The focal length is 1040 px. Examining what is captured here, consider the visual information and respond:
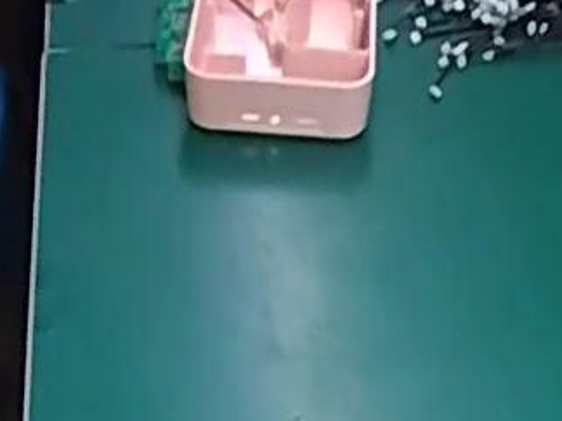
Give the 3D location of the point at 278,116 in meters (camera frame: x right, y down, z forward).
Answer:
(-0.001, -0.049, 0.538)

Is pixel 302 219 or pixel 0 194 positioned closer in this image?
pixel 302 219

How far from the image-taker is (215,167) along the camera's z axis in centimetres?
54.9

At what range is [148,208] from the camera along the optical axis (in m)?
0.523

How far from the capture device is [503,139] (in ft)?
1.825

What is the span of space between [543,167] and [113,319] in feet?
0.774

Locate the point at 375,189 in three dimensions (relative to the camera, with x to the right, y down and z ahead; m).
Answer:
(0.049, -0.011, 0.540)

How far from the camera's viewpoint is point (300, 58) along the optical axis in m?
0.539

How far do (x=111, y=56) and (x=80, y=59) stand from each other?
0.058ft

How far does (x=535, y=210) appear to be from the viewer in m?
0.527

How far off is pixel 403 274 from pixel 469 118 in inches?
4.37

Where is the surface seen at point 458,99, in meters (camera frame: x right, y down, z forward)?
(0.100, -0.062, 0.580)

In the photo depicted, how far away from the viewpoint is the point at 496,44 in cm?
60.1

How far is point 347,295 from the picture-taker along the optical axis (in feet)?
1.636

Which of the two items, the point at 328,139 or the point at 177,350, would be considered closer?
the point at 177,350

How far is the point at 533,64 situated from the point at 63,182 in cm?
27.4

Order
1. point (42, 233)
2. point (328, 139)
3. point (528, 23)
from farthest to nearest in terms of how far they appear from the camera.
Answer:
point (528, 23), point (328, 139), point (42, 233)

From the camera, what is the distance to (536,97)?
57.9 cm

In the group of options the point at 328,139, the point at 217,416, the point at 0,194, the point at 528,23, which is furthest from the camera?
the point at 0,194

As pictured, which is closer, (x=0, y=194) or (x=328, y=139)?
(x=328, y=139)

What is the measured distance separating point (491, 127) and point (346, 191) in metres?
0.091

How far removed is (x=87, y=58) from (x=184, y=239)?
138 mm

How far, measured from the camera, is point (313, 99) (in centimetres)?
53.2
